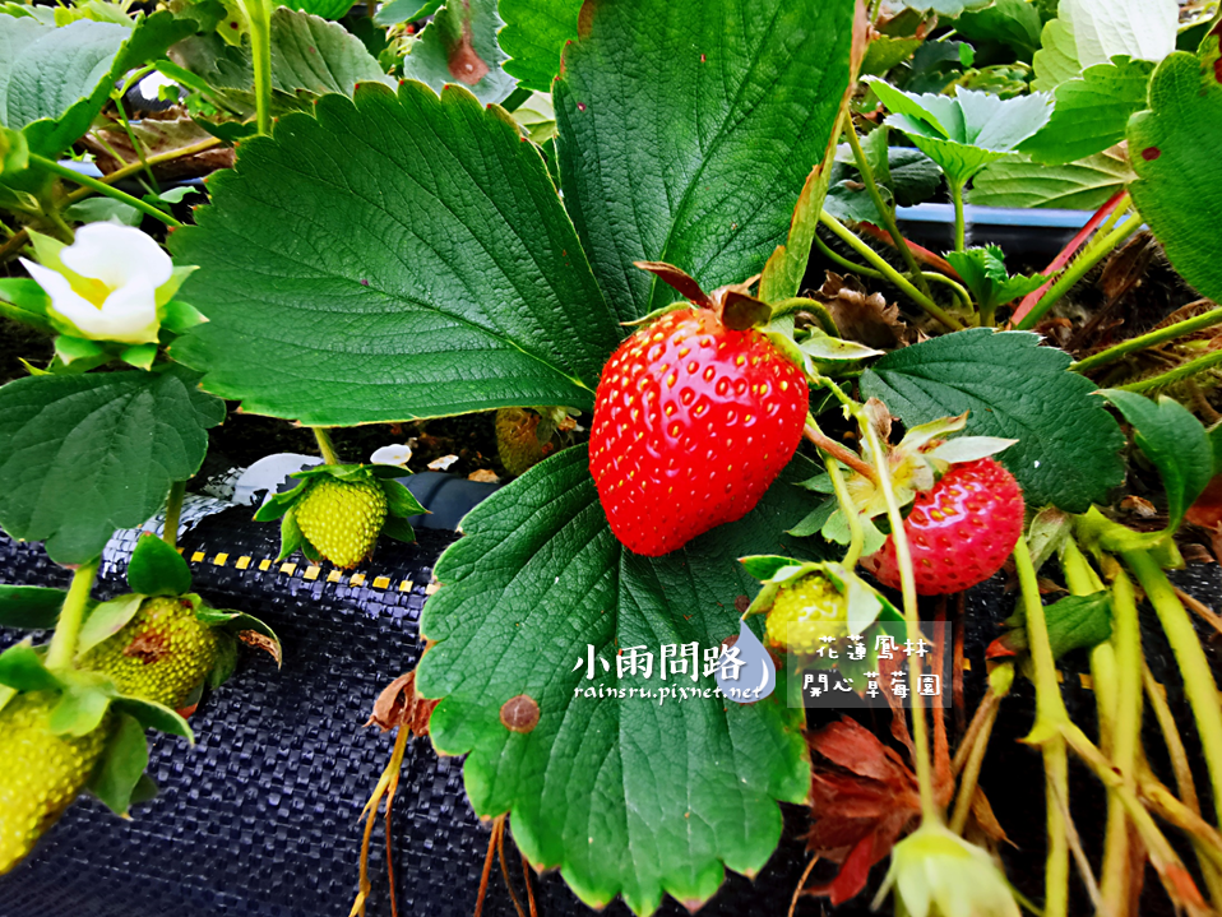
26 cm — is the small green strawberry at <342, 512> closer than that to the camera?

yes

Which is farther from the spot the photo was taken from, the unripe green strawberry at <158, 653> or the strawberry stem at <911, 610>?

the unripe green strawberry

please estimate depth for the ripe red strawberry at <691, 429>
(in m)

0.118 m

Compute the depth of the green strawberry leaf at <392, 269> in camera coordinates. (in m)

0.144 m

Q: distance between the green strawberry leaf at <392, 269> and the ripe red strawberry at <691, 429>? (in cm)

6.5 cm

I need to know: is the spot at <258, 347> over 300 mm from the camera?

no

